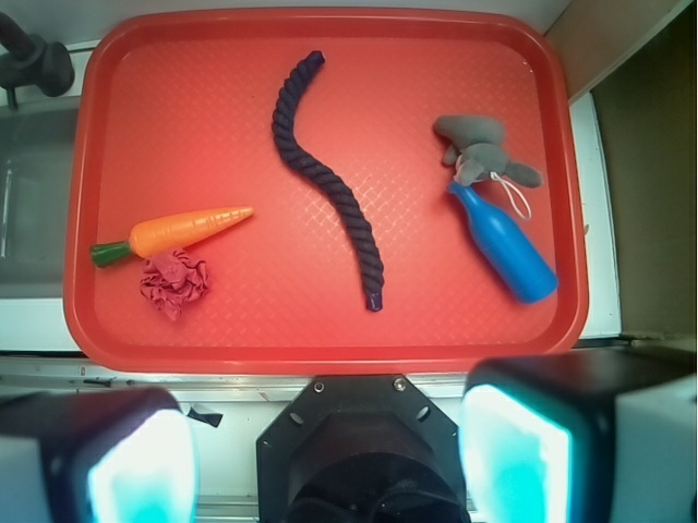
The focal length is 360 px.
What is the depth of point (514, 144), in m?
0.293
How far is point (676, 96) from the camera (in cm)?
22.2
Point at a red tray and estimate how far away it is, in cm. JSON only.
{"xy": [328, 349], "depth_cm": 27.5}
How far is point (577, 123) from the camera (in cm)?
30.3
